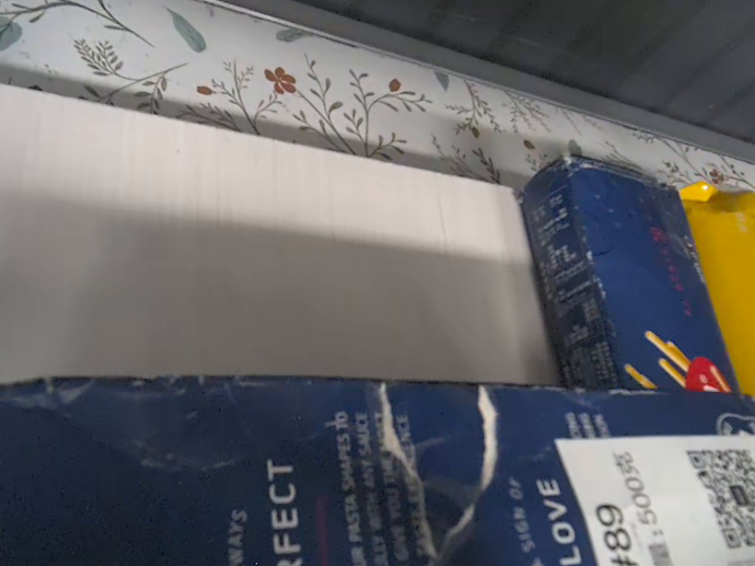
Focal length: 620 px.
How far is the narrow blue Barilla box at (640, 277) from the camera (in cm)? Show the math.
Physical span ≈ 7.0 cm
Endpoints: (542, 308), (698, 260)
Apparent span = √((698 - 542)² + (308 - 260)²) = 163 px
Distance from the camera = focal length × physical span / apparent span = 620 × 7.0 / 163 = 26.6 cm
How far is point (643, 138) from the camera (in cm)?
48.8
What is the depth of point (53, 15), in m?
0.320
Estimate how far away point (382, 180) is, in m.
0.274
